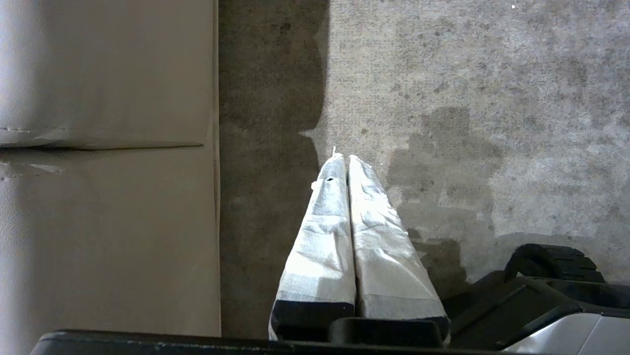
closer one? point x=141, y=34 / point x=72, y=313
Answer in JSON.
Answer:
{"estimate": "point x=72, y=313"}
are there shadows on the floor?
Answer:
yes, there are dark shadows across the floor.
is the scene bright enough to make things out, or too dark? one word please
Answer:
bright
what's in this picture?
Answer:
a gripper with two pale, wrapped fingers is held over a speckled grey floor or carpet, next to a beige padded surface with a seam, with some black parts along the bottom edge.
